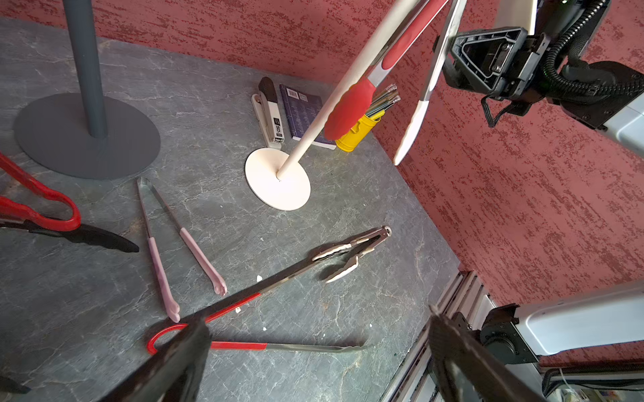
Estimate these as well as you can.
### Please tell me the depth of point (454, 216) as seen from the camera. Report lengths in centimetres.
approx. 72.5 centimetres

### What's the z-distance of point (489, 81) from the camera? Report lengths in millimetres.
approx. 277 millimetres

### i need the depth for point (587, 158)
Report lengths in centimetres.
approx. 51.2 centimetres

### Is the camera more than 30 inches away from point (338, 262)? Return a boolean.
false

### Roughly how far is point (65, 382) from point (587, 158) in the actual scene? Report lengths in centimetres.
approx. 91.9 centimetres

